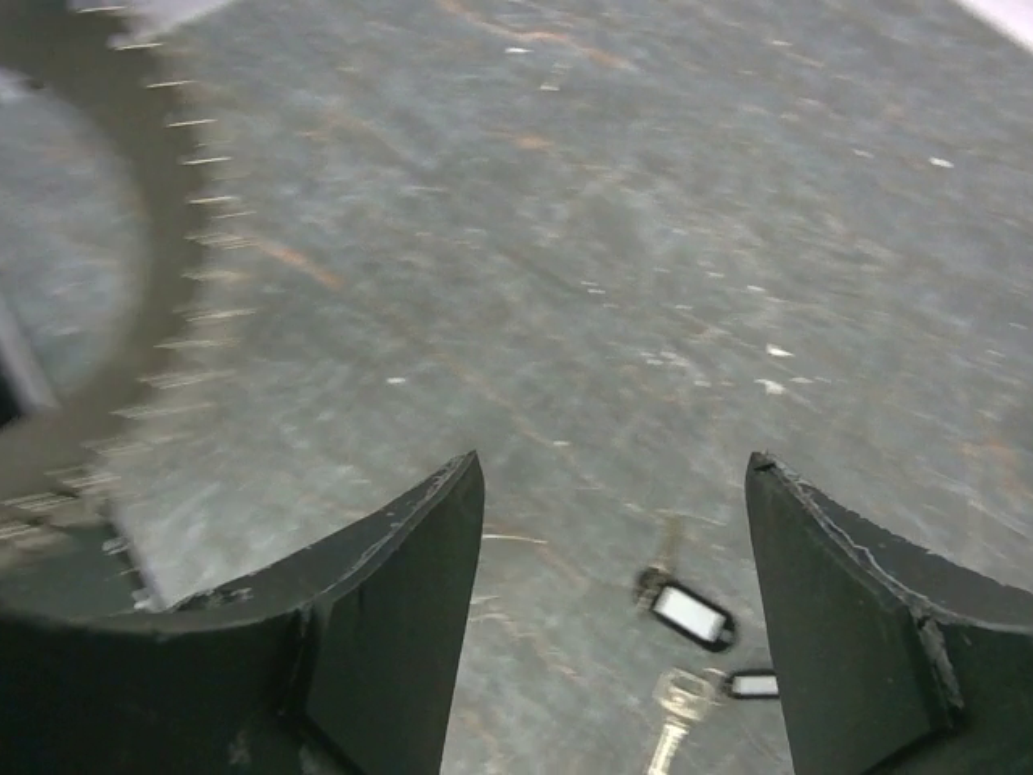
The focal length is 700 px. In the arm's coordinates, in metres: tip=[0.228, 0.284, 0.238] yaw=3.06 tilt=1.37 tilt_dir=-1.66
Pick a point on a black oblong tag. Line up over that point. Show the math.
Black oblong tag: pixel (702, 622)
Going straight down, the gripper lands at: (605, 631)
Gap right in the picture ≈ 0.049 m
Gap up in the picture ≈ 0.004 m
Picture right, in the arm's axes = (cos(yaw), sin(yaw)) = (cos(3.06), sin(3.06)) = (-0.997, 0.082)
Picture up, in the arm's axes = (-sin(yaw), cos(yaw)) = (-0.082, -0.997)
Move = gap right × picture right + gap up × picture up = 0.049 × (-0.997, 0.082) + 0.004 × (-0.082, -0.997) = (-0.049, 0.000) m
Target = tip + move = (0.228, 0.284) + (-0.049, 0.000) = (0.179, 0.284) m
Distance to move = √((-0.049)² + 0.000²) = 0.049 m
Already lined up (within 0.02 m)? 0.049 ≥ 0.02, so no
